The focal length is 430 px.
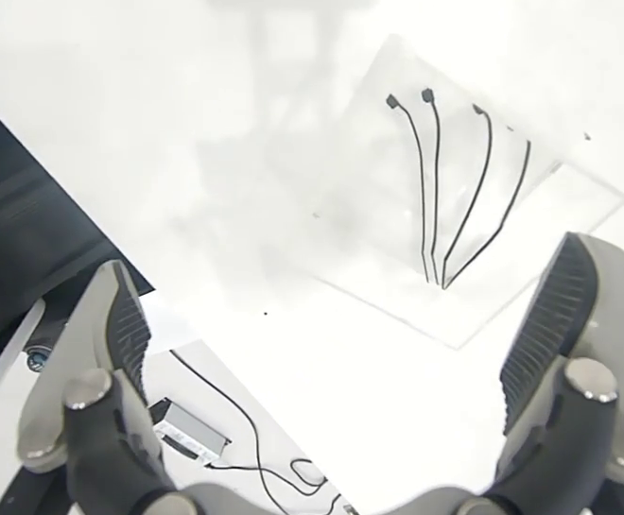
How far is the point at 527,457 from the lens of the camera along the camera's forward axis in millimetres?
68

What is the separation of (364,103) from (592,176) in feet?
0.34

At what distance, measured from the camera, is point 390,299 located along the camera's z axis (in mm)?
230

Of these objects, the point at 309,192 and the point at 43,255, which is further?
the point at 43,255

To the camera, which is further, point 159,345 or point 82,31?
point 159,345

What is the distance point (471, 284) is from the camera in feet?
0.71

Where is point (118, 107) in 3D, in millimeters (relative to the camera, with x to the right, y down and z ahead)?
(-86, -67, 187)

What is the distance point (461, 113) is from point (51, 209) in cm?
62.9

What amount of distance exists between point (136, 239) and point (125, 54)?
94 mm

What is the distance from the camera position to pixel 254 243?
220 mm

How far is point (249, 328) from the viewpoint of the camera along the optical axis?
0.26m

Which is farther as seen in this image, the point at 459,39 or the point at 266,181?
the point at 266,181

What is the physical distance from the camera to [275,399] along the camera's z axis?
29.2 cm

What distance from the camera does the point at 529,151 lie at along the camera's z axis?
0.17 m

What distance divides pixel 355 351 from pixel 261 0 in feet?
0.62

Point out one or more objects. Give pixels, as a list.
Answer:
- clear plastic sheet (496,266)

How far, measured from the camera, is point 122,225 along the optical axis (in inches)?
8.82

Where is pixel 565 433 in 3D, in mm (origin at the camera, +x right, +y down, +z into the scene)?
(42, 29, 69)
